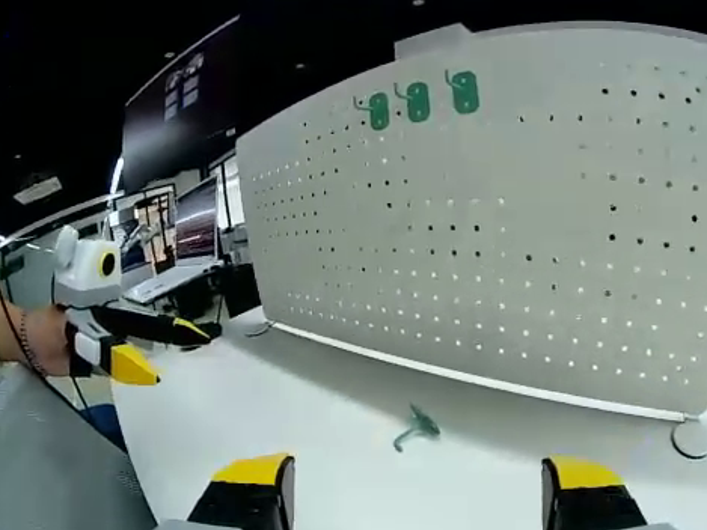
The white pegboard mounting plate at (x=546, y=213) has a depth from the camera of 24.0 centimetres.
From the lens, the surface at (x=575, y=359) is about 24.4 centimetres away.
Looking at the surface at (x=385, y=202) and the surface at (x=615, y=188), what sits nearer the lens is the surface at (x=615, y=188).
